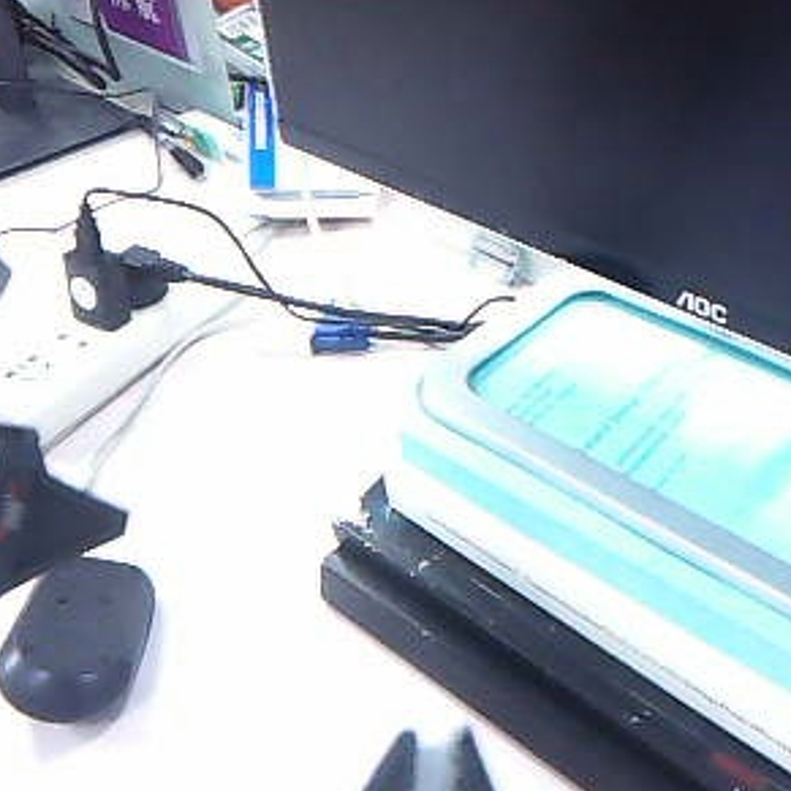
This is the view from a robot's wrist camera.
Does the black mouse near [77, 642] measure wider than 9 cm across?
no
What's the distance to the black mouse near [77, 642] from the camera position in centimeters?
about 57.5 cm
